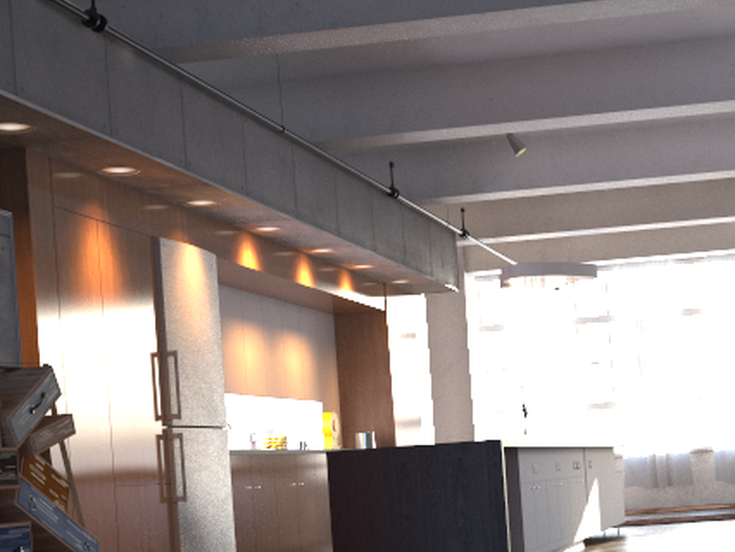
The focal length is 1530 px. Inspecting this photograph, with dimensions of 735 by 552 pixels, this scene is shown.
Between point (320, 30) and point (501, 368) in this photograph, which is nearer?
point (320, 30)

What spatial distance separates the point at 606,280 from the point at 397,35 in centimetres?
1415

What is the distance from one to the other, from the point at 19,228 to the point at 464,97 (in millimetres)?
4435

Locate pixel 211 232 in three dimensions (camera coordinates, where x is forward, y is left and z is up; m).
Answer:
(11.39, 1.10, 0.30)

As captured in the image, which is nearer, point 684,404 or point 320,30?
point 320,30

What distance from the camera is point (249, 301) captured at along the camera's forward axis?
13.5m

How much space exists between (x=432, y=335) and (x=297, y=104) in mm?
8718

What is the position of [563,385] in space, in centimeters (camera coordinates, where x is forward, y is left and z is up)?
(2321, -296, -165)

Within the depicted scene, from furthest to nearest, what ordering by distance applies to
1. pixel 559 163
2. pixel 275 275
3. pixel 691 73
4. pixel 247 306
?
pixel 559 163, pixel 247 306, pixel 275 275, pixel 691 73

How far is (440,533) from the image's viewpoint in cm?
958

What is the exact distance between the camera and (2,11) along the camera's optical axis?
7856 millimetres

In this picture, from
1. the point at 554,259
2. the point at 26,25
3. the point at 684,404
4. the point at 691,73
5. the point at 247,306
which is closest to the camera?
the point at 26,25

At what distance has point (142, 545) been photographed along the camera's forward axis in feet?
31.9

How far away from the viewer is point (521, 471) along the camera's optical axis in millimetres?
10695

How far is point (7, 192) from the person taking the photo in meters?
8.94

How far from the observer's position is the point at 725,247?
20056mm

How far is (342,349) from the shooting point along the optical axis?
15675mm

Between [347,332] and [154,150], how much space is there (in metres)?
6.54

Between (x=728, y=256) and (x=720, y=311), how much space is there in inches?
33.3

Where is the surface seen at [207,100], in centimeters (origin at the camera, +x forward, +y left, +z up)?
(1025, 99, 110)

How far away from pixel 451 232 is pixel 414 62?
4.44 metres

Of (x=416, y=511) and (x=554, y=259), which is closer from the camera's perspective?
(x=416, y=511)

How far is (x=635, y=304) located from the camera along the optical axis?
907 inches
